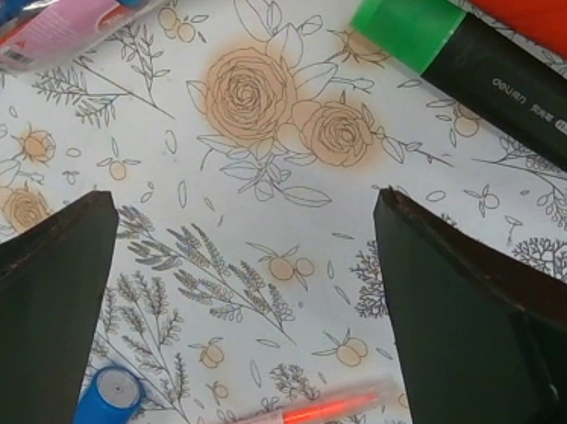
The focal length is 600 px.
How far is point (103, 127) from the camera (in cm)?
28.0
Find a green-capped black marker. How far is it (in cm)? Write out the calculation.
Location: (458, 53)
Endpoints: (479, 112), (522, 50)
Size in the image = sqrt((522 - 479)^2 + (112 - 50)^2) = 75 px
True size: about 2.5 cm
Distance from the camera = focal length * true size / size in the image = 600 * 2.5 / 75 = 20.0 cm
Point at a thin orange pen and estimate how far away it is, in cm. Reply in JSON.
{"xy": [347, 402], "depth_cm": 25.9}
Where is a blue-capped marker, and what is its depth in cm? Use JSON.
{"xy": [108, 405], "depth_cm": 28.3}
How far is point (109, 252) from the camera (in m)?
0.146
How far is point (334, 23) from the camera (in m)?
0.231
